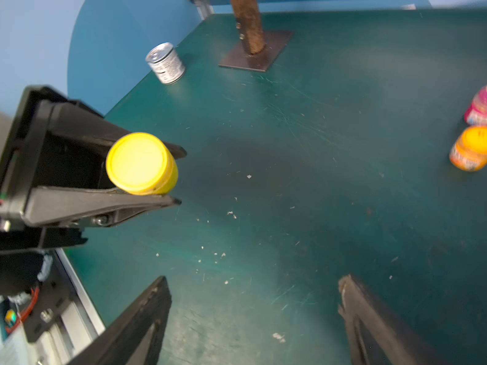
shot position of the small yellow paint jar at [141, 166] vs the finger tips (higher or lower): Higher.
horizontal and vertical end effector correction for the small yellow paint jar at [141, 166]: Left: 6 cm, up: 4 cm.
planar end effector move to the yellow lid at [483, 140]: Right: 25 cm, up: 2 cm.
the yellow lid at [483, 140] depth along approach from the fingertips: 16 cm.
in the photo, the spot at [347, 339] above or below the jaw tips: Below.
